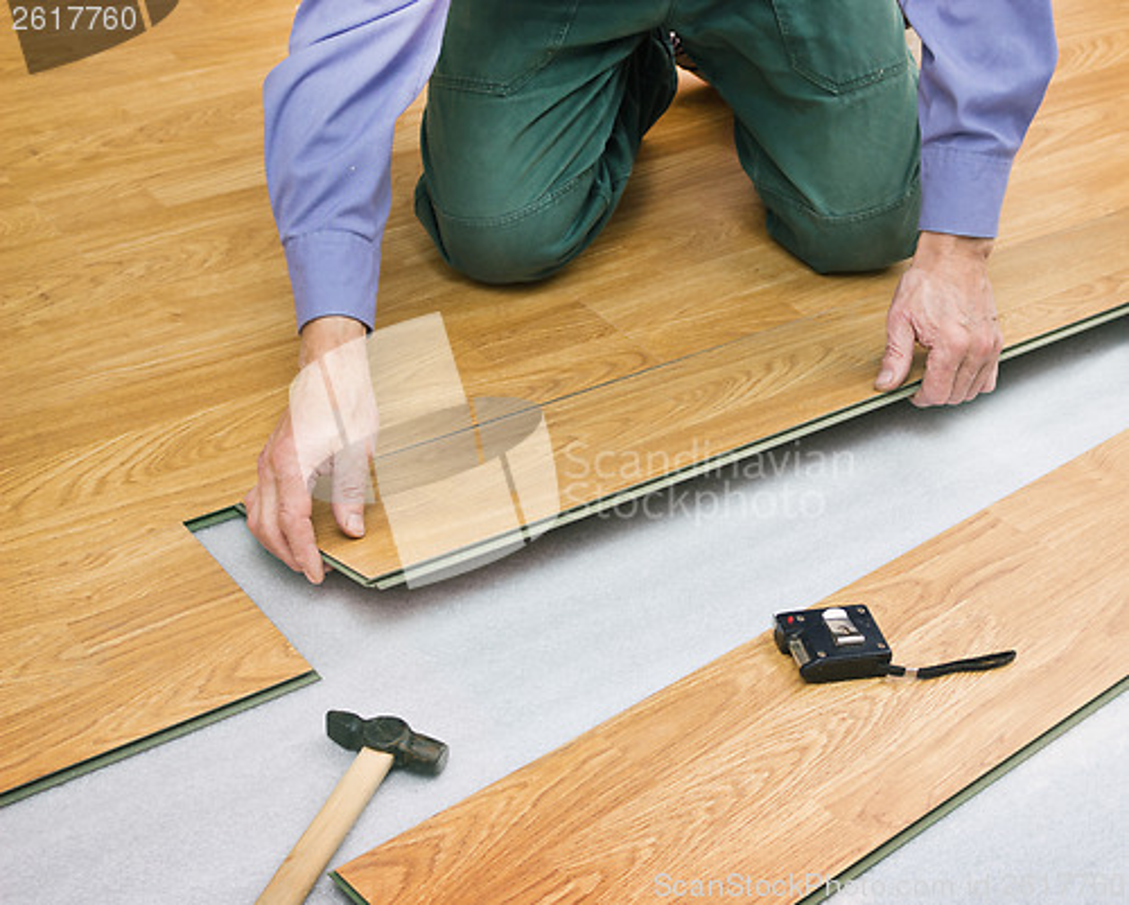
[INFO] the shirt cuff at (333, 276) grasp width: 9 cm
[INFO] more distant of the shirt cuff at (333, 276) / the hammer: The shirt cuff
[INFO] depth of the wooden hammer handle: 127 cm
